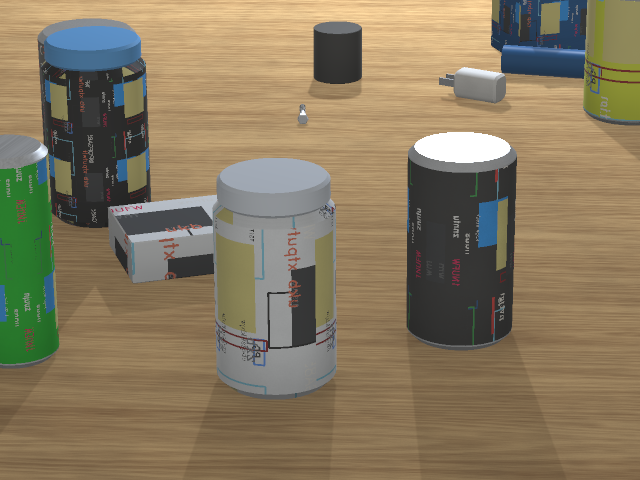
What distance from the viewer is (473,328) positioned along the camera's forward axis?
125.2 centimetres

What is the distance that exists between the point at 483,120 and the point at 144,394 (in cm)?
57.1

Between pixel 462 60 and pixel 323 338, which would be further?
pixel 462 60

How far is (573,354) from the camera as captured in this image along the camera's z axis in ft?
4.116

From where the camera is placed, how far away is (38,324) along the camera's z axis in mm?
1234

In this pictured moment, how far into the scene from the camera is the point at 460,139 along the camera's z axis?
1.258 metres

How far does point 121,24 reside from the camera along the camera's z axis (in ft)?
5.117

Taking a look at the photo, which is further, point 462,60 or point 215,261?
point 462,60

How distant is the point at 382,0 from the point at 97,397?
3.075 feet

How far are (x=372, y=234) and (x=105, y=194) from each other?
0.625 ft

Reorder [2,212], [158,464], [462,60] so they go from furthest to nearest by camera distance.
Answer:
[462,60] → [2,212] → [158,464]

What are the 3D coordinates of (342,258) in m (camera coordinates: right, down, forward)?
(0.015, 0.013, 1.406)

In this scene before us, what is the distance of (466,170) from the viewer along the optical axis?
1.215 m

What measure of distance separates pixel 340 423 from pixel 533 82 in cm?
68.9

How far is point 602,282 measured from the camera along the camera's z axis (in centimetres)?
136.2

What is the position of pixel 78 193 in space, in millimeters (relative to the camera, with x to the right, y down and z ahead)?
(-171, -33, 1450)

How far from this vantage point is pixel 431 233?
1236mm
